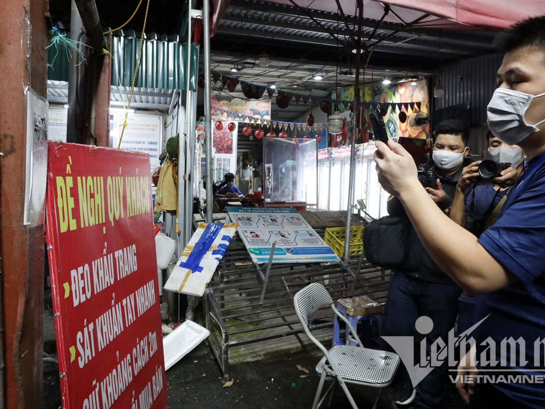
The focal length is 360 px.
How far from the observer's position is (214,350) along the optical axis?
12.8 feet

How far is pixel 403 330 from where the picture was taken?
298cm

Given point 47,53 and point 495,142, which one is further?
point 495,142

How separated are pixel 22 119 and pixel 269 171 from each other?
9078 mm

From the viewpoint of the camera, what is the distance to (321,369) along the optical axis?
2.71 metres

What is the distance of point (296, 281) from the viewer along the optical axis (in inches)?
226

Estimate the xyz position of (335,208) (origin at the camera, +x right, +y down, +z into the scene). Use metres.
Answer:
(2.58, 0.16, 14.73)

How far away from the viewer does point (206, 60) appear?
4311mm

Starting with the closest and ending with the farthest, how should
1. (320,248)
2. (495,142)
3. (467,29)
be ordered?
1. (495,142)
2. (467,29)
3. (320,248)

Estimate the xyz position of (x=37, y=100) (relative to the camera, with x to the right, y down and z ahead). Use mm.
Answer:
(-947, -417, 1477)

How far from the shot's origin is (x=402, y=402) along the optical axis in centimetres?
296

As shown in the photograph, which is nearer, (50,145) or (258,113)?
(50,145)

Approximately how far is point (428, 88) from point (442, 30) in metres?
2.49

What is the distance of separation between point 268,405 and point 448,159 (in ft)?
8.35

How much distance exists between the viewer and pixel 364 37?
313 inches

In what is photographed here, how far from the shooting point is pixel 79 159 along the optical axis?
176 cm

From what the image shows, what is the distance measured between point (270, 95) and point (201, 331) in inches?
221

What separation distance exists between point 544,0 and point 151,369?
14.3 ft

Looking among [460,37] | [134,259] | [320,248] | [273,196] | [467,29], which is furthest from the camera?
[273,196]

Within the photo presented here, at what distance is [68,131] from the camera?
123 inches

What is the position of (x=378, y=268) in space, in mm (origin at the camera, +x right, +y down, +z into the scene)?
(1601, 965, 5449)

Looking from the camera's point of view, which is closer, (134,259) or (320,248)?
(134,259)

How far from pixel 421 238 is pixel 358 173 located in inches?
488
